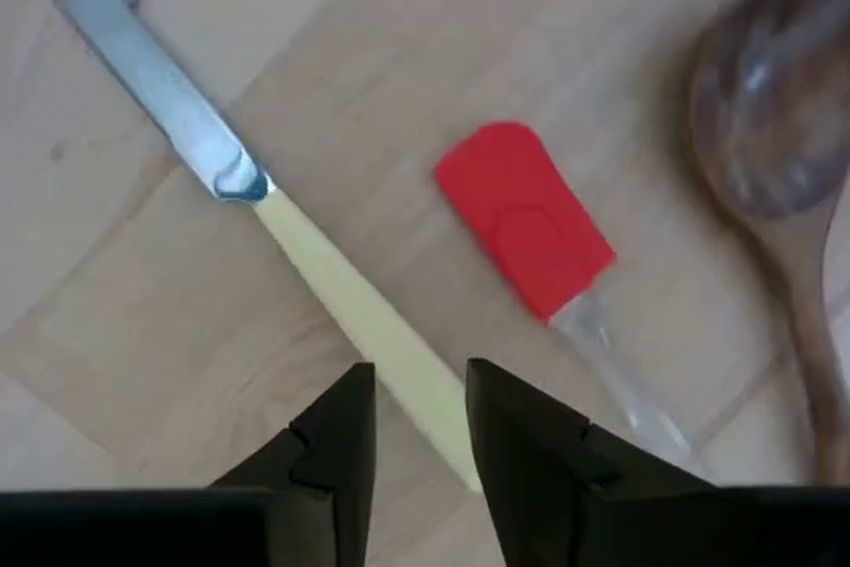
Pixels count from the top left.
In a left-right mirrored copy of this photo, which side shows the brown wooden spoon at (773,142), left or right? left
Which of the two gets the smaller horizontal pixel coordinate, the small red spatula at (523,237) or the brown wooden spoon at (773,142)? the small red spatula
Would pushing the knife at (332,284) to the left, as seen from the camera, move it toward the small red spatula at (523,237)? no
In a coordinate system for this image where y increases upward, would the brown wooden spoon at (773,142) get a lower y value than the knife at (332,284)? no
